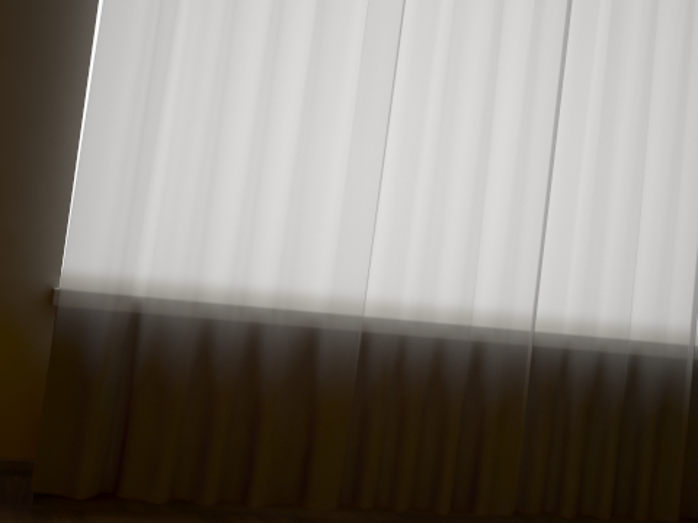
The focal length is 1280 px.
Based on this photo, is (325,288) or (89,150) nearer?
(89,150)

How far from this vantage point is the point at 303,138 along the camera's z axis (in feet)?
9.73

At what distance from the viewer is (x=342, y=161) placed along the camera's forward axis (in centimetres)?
306

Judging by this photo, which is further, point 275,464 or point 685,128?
point 685,128

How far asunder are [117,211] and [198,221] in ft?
0.60

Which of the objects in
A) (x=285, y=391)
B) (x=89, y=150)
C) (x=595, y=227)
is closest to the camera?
(x=89, y=150)

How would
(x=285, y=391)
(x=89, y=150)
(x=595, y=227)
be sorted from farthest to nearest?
(x=595, y=227) > (x=285, y=391) > (x=89, y=150)

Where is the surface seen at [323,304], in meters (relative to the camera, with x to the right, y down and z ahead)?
(-0.06, 0.10, 3.07)

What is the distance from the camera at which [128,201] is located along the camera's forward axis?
2847 millimetres

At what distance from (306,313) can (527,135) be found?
70cm

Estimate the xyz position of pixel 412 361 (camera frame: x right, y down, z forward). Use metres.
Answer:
(0.15, 0.23, 3.13)

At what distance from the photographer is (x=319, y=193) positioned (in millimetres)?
3036

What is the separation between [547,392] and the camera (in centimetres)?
327

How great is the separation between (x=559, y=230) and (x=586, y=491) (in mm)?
660

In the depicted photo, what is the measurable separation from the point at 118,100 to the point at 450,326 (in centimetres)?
97

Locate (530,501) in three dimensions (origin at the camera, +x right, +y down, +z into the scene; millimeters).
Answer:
(445, 584, 3284)

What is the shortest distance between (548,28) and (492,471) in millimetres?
1094

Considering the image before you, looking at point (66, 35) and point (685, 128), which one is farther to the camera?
point (685, 128)

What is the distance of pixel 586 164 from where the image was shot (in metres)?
3.28

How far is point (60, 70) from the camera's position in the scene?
2.88 metres

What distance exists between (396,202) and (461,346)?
38cm

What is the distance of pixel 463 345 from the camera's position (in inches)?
124

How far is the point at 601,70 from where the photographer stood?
10.7 feet
